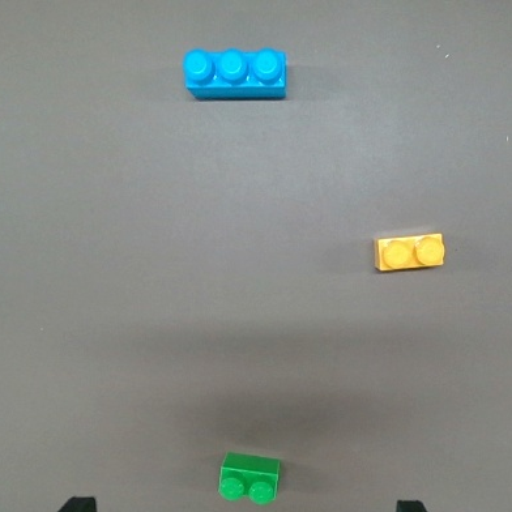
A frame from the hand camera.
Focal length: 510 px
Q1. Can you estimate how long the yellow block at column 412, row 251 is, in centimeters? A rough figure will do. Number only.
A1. 6

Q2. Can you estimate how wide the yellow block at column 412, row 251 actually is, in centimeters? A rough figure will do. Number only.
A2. 3

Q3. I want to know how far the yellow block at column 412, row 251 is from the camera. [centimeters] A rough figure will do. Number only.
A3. 49

